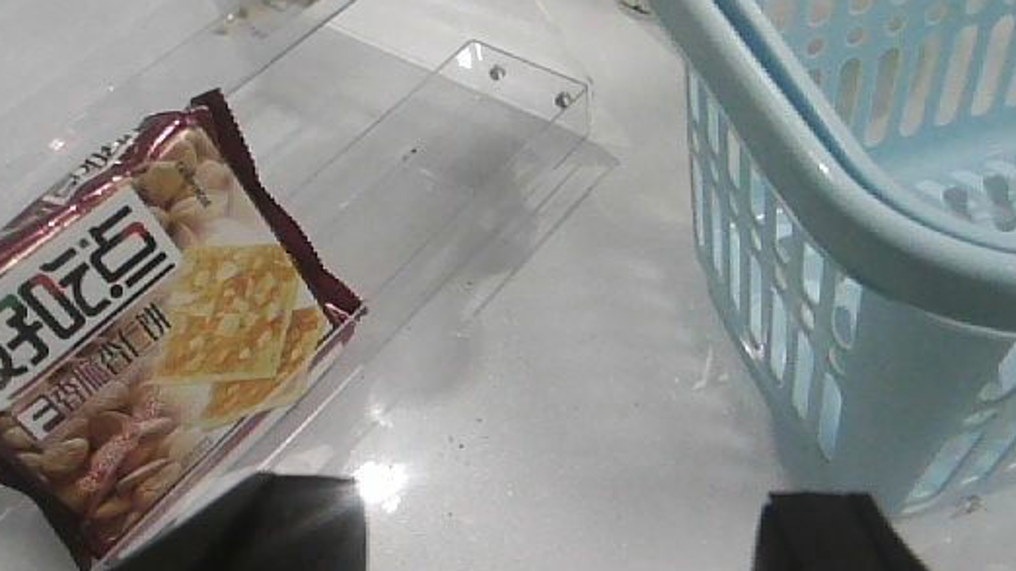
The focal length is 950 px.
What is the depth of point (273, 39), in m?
0.407
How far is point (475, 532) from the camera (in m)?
0.379
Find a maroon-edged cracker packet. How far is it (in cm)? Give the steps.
Location: (129, 342)
Edges: (41, 197), (223, 457)
Apparent size = √((223 - 41)² + (457 - 197)²) = 317 px
Physical size ≈ 11.8 cm
Distance = focal length · physical size / apparent size = 950 · 11.8 / 317 = 35.4 cm
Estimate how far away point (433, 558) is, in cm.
37.3
